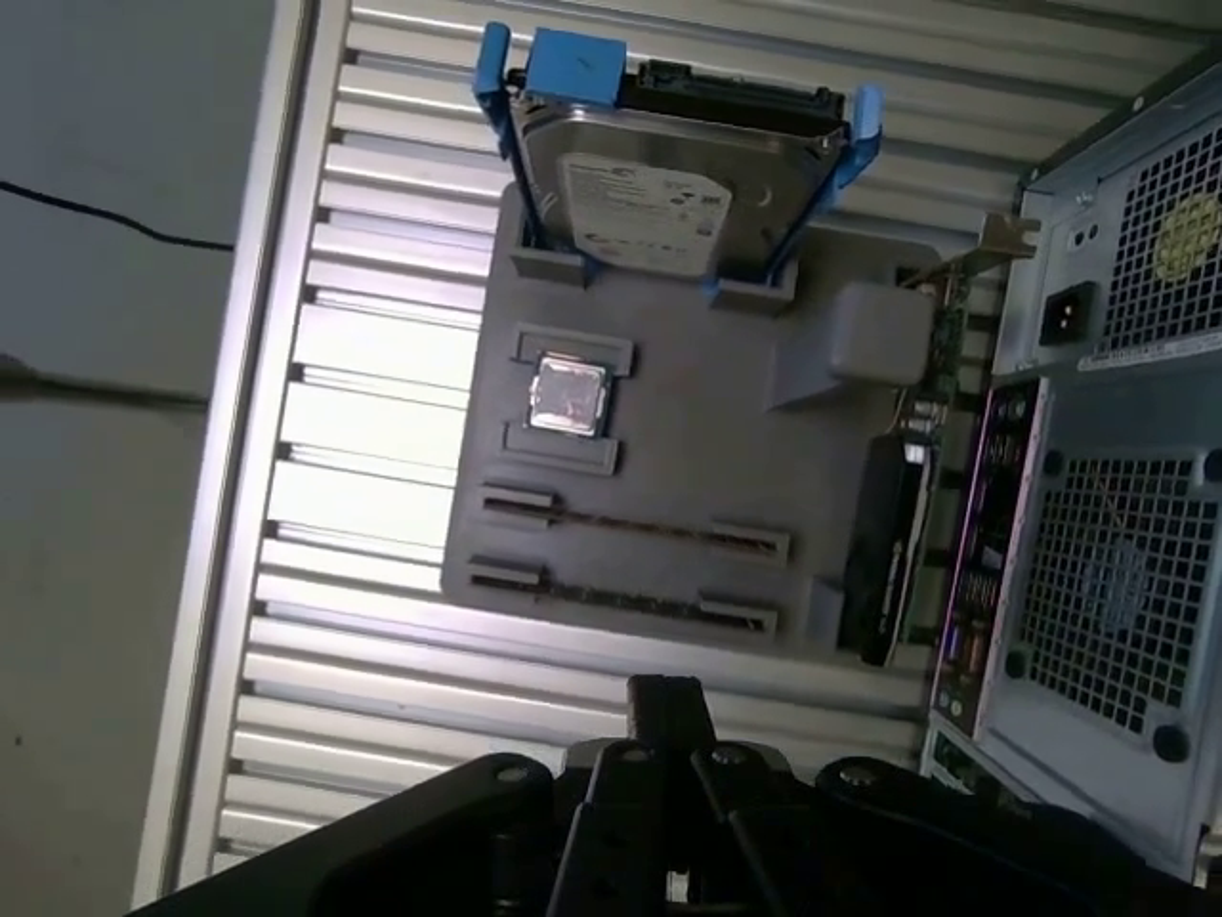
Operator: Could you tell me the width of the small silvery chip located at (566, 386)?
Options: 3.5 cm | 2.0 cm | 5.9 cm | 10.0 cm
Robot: 3.5 cm
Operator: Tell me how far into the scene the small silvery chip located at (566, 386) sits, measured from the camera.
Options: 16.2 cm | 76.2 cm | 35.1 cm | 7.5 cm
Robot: 35.1 cm
